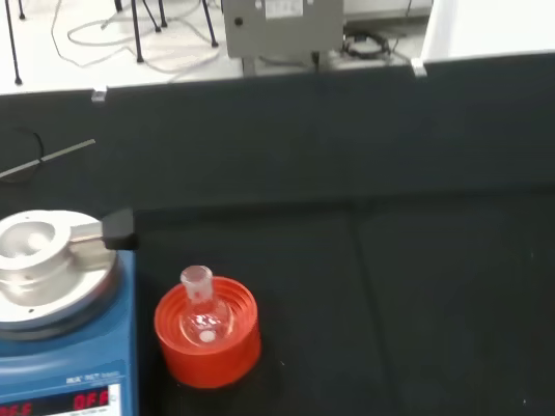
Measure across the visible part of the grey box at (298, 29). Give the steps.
Actual size ≈ 41.8 cm
Edge pixels: (226, 29), (342, 29)
Size in pixels = 342 - 226 = 116 px
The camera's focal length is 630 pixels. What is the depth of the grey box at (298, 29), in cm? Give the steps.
Depth = focal length × actual size / size in pixels = 630 × 41.8 / 116 = 227.0 cm
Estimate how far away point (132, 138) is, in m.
0.88
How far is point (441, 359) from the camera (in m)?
0.59
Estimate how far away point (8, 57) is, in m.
2.64
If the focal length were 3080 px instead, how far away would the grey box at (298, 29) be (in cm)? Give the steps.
Depth = focal length × actual size / size in pixels = 3080 × 41.8 / 116 = 1109.9 cm
